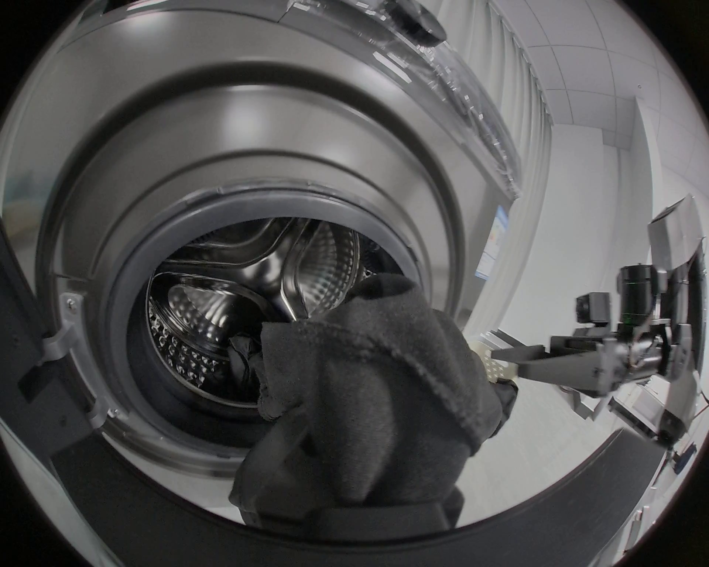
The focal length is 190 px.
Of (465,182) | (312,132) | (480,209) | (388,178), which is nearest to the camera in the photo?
(312,132)

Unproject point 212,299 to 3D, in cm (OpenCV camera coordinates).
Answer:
(-31.1, 3.7, 35.9)

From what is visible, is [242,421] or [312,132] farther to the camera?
[242,421]

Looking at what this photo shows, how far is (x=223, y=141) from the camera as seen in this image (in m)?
0.08

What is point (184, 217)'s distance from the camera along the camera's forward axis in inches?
3.08

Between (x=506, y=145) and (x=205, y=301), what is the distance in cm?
60.4

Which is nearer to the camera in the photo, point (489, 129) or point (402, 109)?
point (402, 109)

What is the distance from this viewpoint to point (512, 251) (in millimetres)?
1328

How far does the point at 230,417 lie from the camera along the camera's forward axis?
0.20 m

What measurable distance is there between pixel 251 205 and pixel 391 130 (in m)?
0.11

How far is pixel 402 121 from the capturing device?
0.364 ft

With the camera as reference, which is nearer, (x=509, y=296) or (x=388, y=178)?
(x=388, y=178)

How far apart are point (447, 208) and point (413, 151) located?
7.1 cm

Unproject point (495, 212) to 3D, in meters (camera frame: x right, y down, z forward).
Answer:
(0.195, -0.097, 0.220)

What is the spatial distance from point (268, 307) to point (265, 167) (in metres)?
0.37

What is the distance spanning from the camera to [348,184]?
0.12 meters

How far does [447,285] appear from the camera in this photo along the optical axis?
0.23 metres

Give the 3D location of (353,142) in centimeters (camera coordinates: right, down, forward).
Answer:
(-0.1, -9.5, 11.2)

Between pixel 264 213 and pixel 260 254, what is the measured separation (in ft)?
0.97

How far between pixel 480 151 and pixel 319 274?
412 millimetres

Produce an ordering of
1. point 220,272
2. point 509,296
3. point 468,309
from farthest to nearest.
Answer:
point 509,296
point 220,272
point 468,309

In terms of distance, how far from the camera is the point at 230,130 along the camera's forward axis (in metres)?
0.08

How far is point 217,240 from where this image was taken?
319mm
